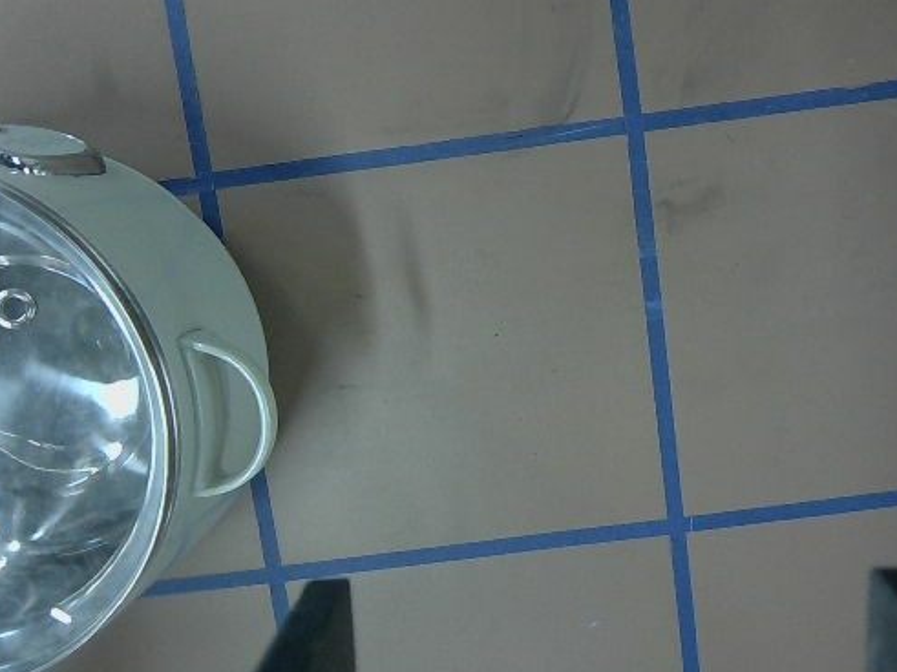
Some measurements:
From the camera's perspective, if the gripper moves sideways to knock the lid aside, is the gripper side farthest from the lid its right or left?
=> right
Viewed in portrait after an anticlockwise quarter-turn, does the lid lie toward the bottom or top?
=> bottom
